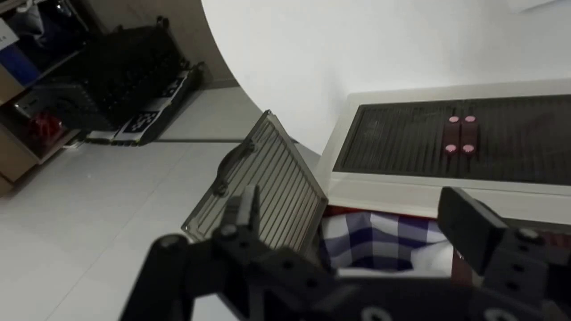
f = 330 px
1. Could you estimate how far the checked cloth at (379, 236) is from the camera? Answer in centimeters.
56.3 centimeters
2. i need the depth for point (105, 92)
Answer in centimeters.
165.4 centimeters
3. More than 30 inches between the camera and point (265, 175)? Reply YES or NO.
NO
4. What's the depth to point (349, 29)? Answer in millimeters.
647 millimeters
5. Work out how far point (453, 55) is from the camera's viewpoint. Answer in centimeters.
59.9 centimeters
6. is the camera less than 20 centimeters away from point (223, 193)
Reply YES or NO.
NO
